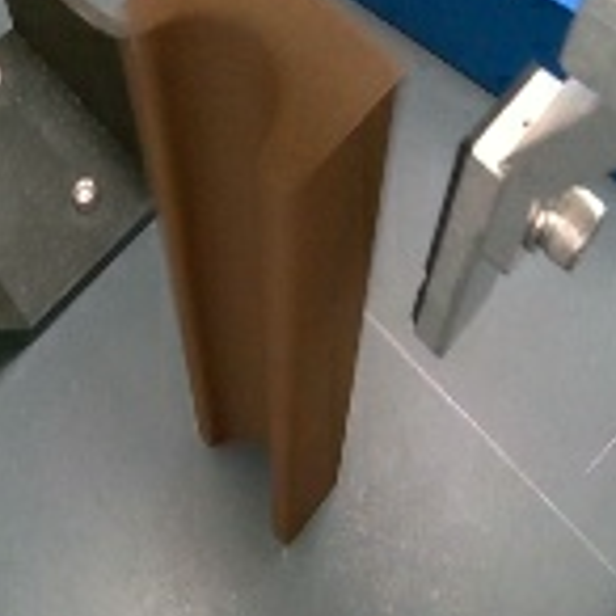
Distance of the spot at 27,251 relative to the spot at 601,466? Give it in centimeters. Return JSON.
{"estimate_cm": 23.4}
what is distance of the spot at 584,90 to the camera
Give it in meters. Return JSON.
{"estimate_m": 0.096}
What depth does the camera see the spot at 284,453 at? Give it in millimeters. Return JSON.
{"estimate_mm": 180}
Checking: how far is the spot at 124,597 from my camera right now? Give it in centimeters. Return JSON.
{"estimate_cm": 22.3}
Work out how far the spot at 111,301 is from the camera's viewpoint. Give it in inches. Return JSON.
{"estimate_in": 10.6}
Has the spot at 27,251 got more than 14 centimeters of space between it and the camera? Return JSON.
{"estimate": true}
